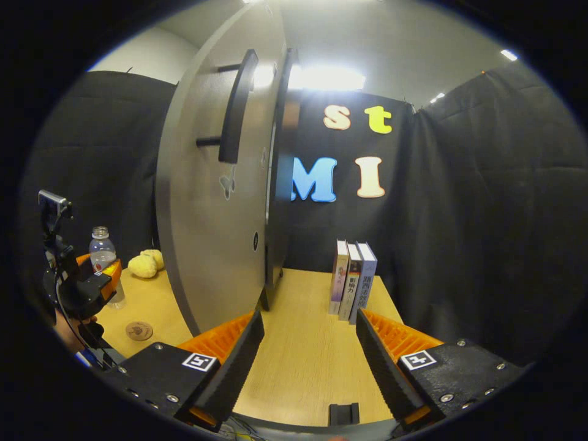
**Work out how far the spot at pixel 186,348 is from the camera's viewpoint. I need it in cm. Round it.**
Its depth is about 7 centimeters.

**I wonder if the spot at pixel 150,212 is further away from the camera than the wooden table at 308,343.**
yep

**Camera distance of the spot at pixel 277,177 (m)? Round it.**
The camera is 0.48 meters from the spot at pixel 277,177.

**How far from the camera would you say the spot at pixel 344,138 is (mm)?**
Estimated at 1106 millimeters.

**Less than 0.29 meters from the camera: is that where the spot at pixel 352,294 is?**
nope

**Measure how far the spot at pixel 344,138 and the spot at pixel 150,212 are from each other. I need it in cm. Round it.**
Somewhere around 131 centimeters.

